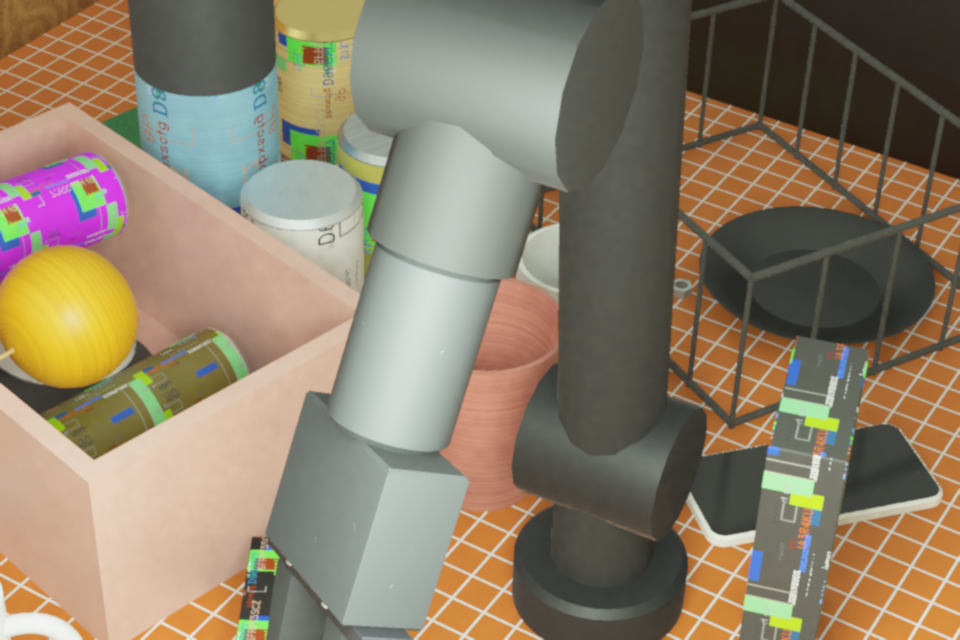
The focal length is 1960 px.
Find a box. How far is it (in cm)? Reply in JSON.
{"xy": [803, 490], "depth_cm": 92.0}
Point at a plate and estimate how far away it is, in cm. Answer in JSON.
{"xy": [798, 287], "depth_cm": 129.6}
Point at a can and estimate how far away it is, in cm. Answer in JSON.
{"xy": [314, 74], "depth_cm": 134.9}
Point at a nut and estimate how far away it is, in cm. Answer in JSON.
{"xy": [682, 288], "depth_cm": 129.7}
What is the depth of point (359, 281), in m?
1.210
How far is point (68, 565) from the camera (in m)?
1.021
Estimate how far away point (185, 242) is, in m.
1.179
